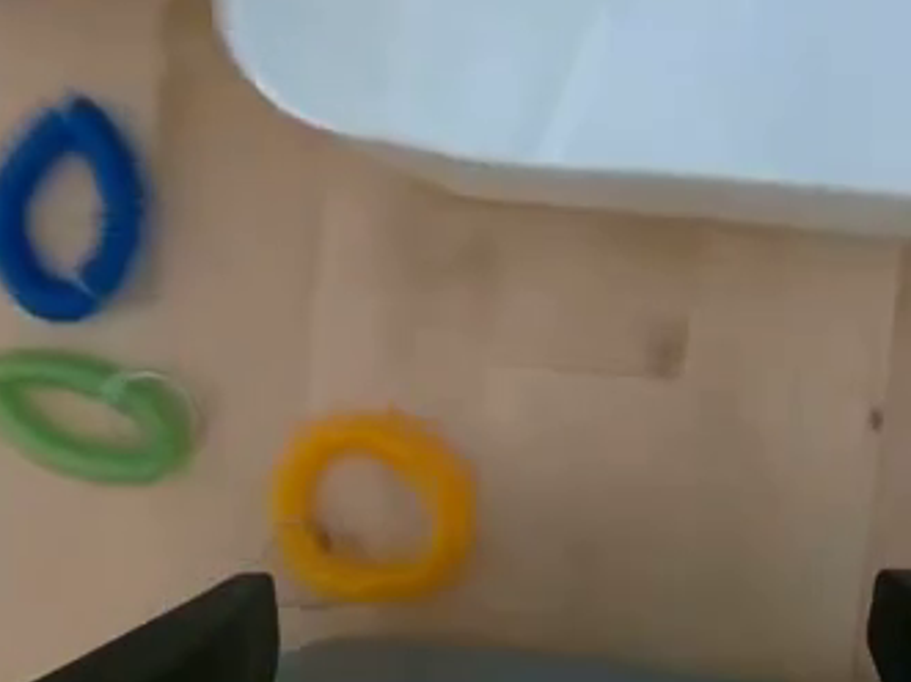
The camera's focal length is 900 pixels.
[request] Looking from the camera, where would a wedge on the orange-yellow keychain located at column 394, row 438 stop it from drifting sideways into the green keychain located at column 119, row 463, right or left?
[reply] Left
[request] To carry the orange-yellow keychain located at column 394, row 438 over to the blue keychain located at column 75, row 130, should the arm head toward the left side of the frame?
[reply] Yes
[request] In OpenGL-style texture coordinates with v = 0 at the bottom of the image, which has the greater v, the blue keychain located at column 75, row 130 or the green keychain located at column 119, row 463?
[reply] The blue keychain
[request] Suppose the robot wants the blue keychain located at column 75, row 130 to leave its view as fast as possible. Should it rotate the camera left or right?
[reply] Right
